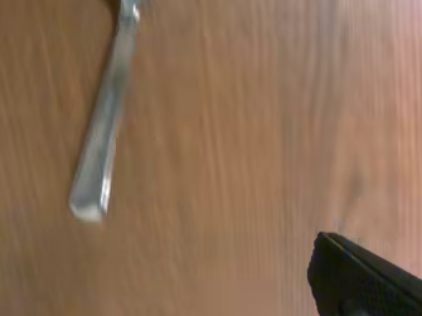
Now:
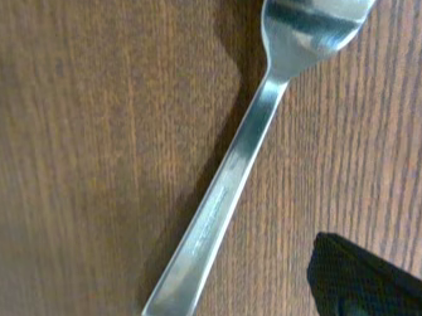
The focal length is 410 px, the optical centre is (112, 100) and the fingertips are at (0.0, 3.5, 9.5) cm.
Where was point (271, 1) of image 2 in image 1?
out of view
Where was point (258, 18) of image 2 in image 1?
out of view
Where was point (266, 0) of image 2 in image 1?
out of view
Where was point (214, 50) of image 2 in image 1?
[93, 2]
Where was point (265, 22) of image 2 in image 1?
out of view
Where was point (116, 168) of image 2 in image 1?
[39, 94]
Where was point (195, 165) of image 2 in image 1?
[91, 81]
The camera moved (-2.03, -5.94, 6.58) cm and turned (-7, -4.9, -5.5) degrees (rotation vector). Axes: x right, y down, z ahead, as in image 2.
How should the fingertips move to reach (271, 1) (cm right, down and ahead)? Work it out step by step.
In image 1: out of view, so can't triangulate
Estimated depth ≈ 11.2 cm
Right of the camera = (x - centre x) · depth / focal length = (271 - 112) · 11.2 / 410 = 4.3 cm
Down from the camera = (y - centre y) · depth / focal length = (1 - 100) · 11.2 / 410 = -2.7 cm
From the fingertips = (right, down, depth) - fingertips = (4.3, -2.7, 11.2) - (0.0, 3.5, 9.5) = (4.3, -6.2, 1.7) cm
Between the fingers? no
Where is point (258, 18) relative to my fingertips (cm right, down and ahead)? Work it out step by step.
In image 1: out of view, so can't triangulate
Estimated depth ≈ 13.0 cm
Right of the camera = (x - centre x) · depth / focal length = (258 - 112) · 13.0 / 410 = 4.6 cm
Down from the camera = (y - centre y) · depth / focal length = (18 - 100) · 13.0 / 410 = -2.6 cm
From the fingertips = (right, down, depth) - fingertips = (4.6, -2.6, 13.0) - (0.0, 3.5, 9.5) = (4.6, -6.1, 3.5) cm
Between the fingers? no
